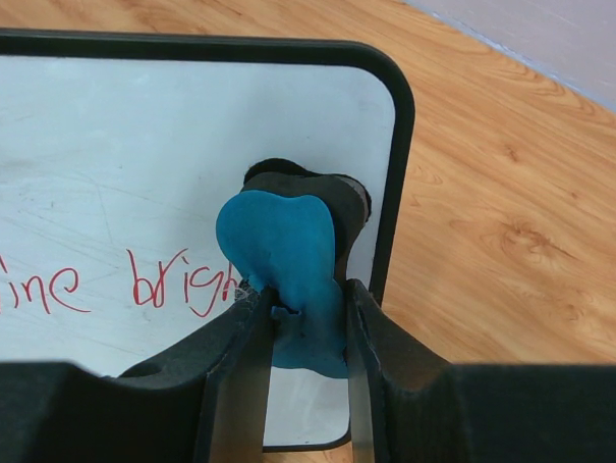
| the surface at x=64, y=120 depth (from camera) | 129 mm. |
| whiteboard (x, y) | x=55, y=163 |
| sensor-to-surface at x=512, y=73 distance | 361 mm. |
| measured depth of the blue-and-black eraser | 111 mm. |
